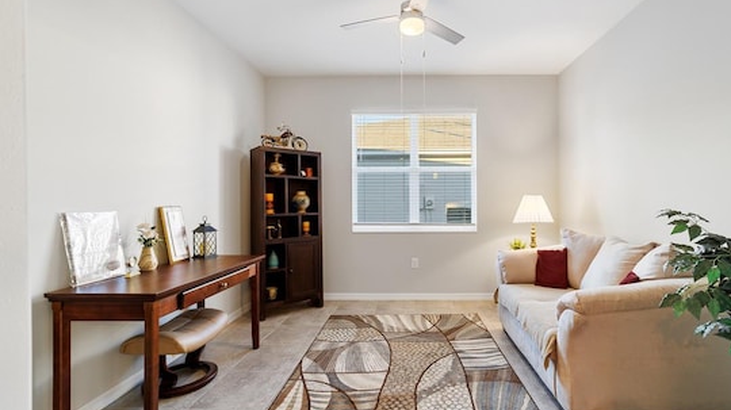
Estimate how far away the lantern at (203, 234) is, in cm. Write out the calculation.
Endpoints: (204, 216), (204, 257)
Actual span ≈ 32.9 cm
Span in pixels = 257 - 216 = 41 px
Focal length ≈ 360 px
Depth = focal length * actual span / span in pixels = 360 * 32.9 / 41 = 288.9 cm
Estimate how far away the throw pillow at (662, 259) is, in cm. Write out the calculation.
Endpoints: (633, 272), (688, 272)
Actual span ≈ 31.5 cm
Span in pixels = 688 - 633 = 55 px
Depth = focal length * actual span / span in pixels = 360 * 31.5 / 55 = 206.2 cm
